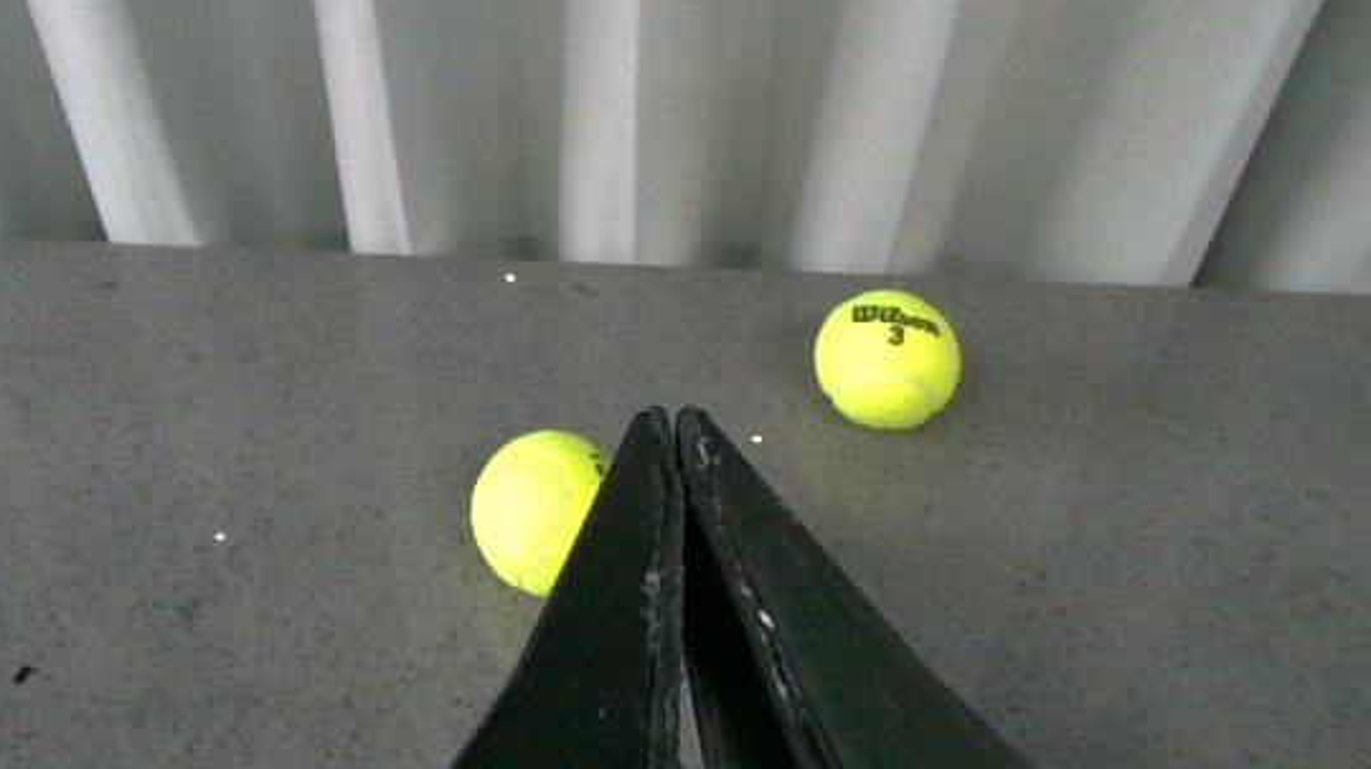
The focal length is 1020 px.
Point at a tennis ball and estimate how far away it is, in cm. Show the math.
Position in the image: (539, 486)
Opposite edges: (497, 572), (562, 432)
Size in pixels = √((562 - 497)² + (572 - 432)²) = 154 px
Actual size ≈ 6.2 cm
Depth = focal length · actual size / size in pixels = 1020 · 6.2 / 154 = 41.1 cm
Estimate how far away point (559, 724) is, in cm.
6.2
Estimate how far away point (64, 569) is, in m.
0.436
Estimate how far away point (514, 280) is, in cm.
62.0
